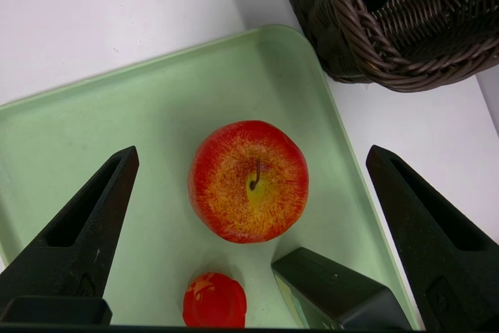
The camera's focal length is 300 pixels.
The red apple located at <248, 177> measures 7.2 centimetres across.
